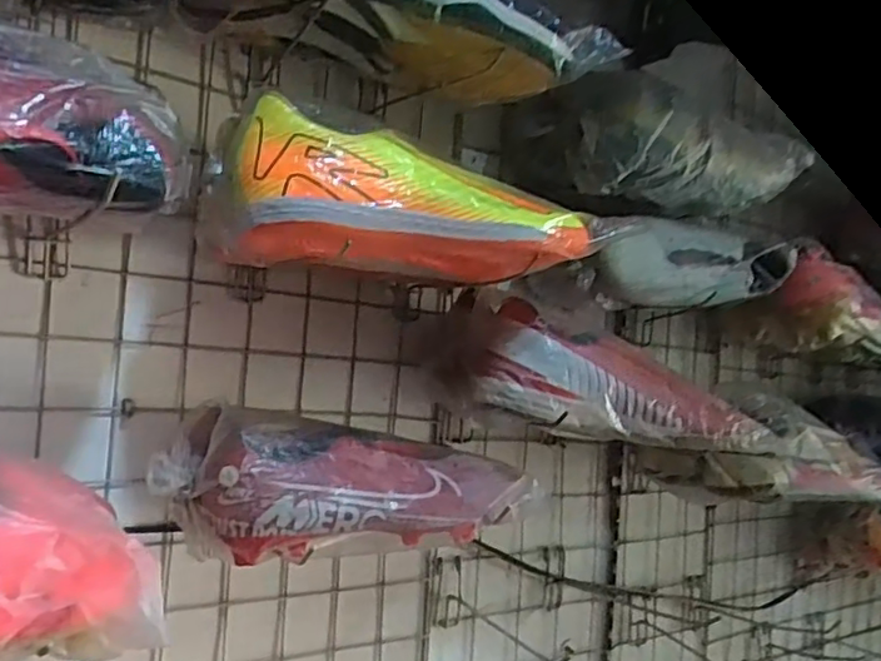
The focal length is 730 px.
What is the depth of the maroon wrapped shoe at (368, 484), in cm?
52.0
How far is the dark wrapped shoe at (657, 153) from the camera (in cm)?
70.4
